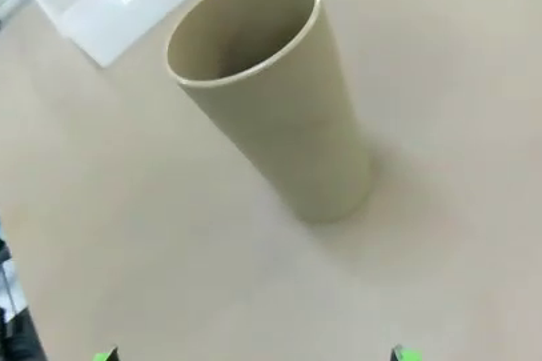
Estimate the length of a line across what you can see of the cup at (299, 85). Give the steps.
True size ≈ 7.5 cm
Edges: (235, 144), (338, 51)
Apparent size = √((338 - 235)² + (144 - 51)²) = 139 px
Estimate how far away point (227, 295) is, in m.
0.349
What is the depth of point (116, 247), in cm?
41.9
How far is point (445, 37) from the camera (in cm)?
37.7
